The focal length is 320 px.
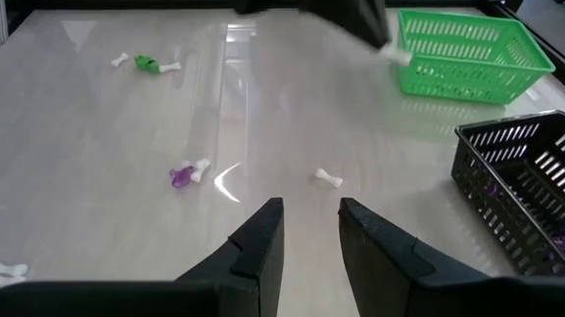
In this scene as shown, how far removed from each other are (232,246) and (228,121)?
272 mm

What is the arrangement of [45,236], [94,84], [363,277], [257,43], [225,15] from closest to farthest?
[363,277]
[45,236]
[94,84]
[257,43]
[225,15]

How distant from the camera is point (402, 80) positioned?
0.362m

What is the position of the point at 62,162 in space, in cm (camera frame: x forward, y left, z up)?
(29.0, 20.0, -0.4)

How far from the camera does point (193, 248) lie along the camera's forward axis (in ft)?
0.784

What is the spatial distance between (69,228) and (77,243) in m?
0.017

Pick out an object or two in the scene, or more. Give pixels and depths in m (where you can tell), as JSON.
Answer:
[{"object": "white trinket", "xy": [397, 53]}, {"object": "white bone", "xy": [327, 177], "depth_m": 0.285}]

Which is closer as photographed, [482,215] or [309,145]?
[482,215]

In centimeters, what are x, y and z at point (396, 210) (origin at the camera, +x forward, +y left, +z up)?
(26.5, -9.6, -4.4)

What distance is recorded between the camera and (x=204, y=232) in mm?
248

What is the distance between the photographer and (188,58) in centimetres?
41.1

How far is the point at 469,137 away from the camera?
263mm

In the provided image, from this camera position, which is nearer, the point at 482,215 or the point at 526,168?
the point at 482,215

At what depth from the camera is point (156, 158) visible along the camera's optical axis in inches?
11.67

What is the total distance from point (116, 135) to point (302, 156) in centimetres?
18.4

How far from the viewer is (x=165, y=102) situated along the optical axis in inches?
13.82

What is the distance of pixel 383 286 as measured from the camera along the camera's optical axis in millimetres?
72

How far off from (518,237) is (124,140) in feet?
1.119
